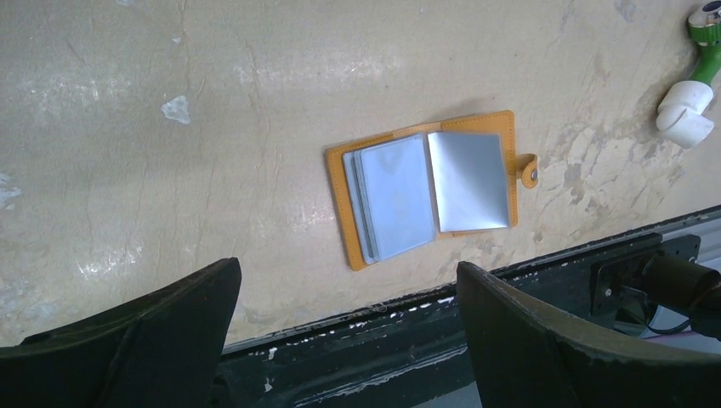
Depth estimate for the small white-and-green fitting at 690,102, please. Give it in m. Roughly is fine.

0.39 m

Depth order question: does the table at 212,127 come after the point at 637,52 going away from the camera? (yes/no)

no

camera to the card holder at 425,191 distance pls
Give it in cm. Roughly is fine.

30 cm

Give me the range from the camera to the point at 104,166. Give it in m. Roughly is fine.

0.22 m

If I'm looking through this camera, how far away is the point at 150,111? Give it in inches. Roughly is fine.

9 in

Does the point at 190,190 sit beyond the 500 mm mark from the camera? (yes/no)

no

